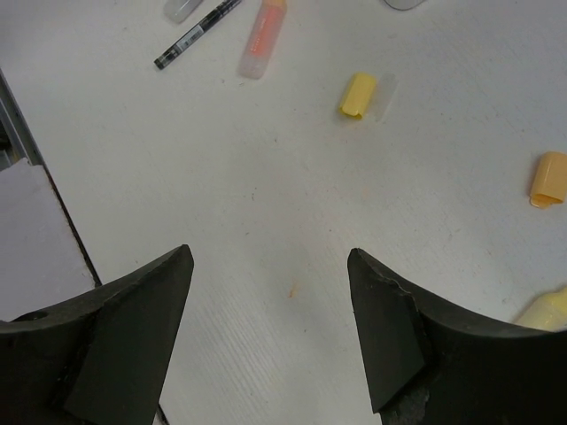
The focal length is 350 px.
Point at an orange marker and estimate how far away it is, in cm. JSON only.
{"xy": [267, 28], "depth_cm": 32.7}
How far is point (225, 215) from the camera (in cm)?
30.9
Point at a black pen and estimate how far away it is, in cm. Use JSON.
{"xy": [209, 21], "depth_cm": 34.0}
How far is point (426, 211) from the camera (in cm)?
29.5
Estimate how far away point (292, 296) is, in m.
0.291
